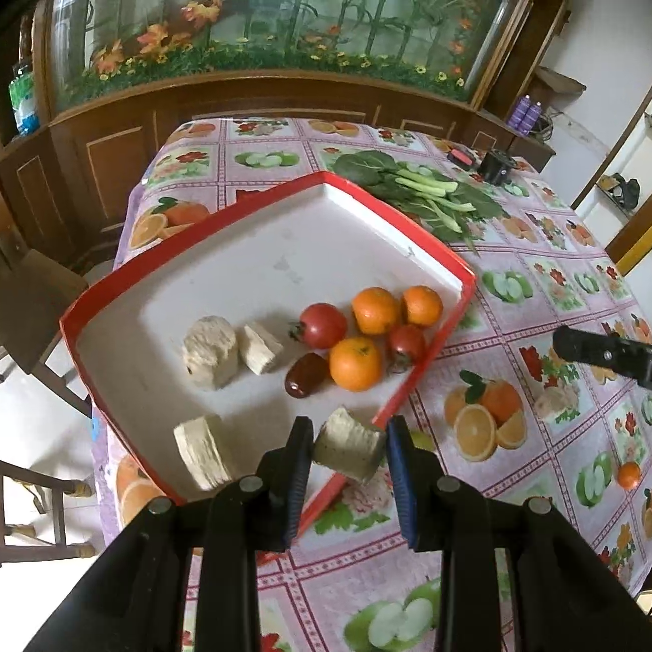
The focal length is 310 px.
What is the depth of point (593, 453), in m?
0.238
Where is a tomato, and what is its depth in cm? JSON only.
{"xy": [320, 327], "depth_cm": 19.7}
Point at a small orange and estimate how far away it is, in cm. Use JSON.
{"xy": [376, 311], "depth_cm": 21.3}
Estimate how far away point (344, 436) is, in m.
0.105
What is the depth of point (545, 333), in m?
0.302
